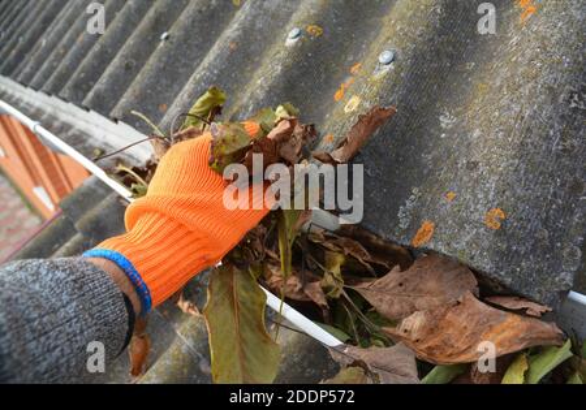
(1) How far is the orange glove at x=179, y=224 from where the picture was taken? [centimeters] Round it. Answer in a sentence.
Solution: Seen from the camera, the orange glove at x=179, y=224 lies at a depth of 60 centimetres.
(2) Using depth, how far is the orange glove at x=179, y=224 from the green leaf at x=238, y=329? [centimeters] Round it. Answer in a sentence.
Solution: The vector from the orange glove at x=179, y=224 to the green leaf at x=238, y=329 has a length of 10 centimetres.
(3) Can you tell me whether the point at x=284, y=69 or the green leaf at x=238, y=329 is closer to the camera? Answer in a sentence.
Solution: Of the point at x=284, y=69 and the green leaf at x=238, y=329, the one in front from the camera's view is the green leaf at x=238, y=329.
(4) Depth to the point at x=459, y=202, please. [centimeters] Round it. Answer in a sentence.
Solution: The point at x=459, y=202 is at a depth of 59 centimetres.
